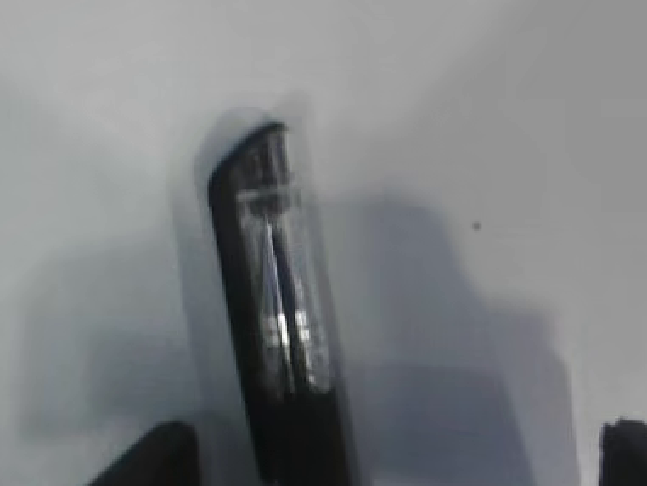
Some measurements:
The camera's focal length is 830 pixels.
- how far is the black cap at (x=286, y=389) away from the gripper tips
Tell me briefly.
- Right now, the black cap at (x=286, y=389) is 0.022 meters from the gripper tips.
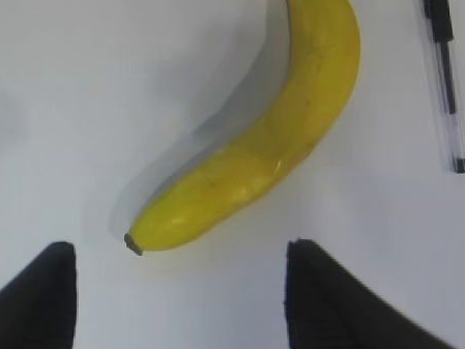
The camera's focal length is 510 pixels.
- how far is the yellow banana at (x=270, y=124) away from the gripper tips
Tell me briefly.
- Right now, the yellow banana at (x=270, y=124) is 0.166 meters from the gripper tips.
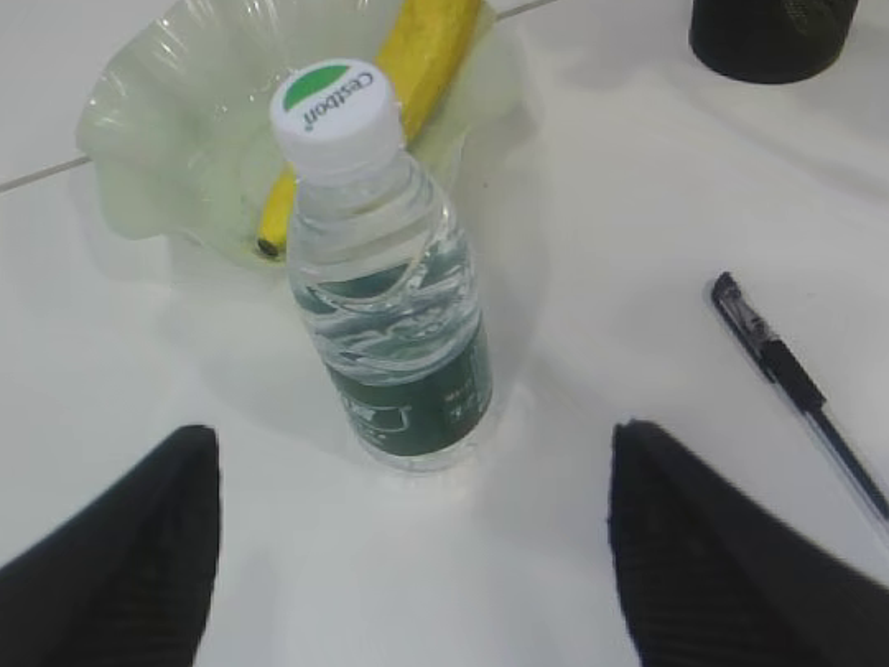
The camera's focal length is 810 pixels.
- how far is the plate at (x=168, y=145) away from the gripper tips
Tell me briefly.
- Right now, the plate at (x=168, y=145) is 0.358 meters from the gripper tips.
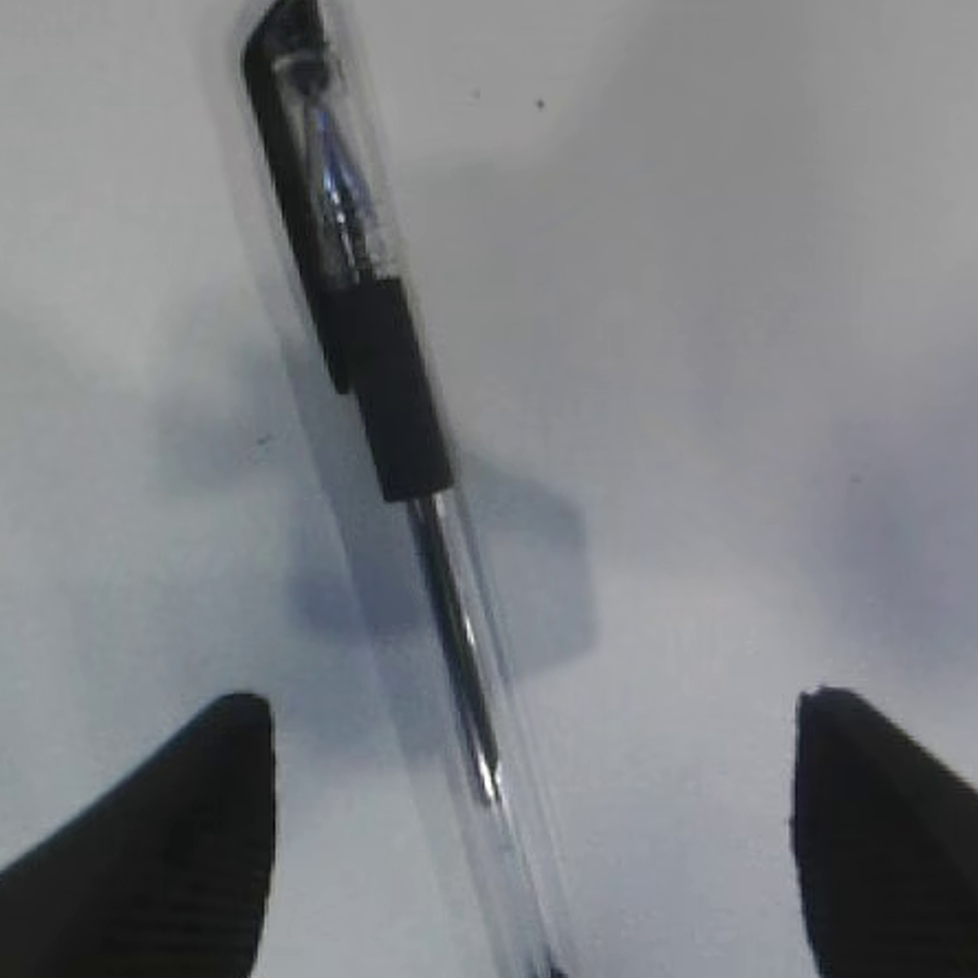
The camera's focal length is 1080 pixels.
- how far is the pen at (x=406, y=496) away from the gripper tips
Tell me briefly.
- Right now, the pen at (x=406, y=496) is 0.044 meters from the gripper tips.
